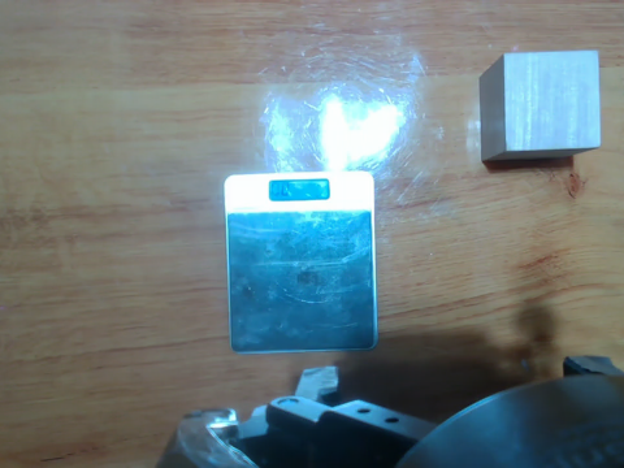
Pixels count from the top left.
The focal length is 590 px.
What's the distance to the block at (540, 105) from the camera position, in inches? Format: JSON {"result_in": 14.1}
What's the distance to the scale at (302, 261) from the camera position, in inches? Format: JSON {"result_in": 16.3}
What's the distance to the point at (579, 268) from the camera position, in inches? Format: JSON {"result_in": 16.3}
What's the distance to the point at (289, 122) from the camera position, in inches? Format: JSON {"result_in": 16.7}
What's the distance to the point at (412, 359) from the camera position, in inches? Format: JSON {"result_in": 16.6}
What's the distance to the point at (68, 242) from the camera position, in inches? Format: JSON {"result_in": 17.1}
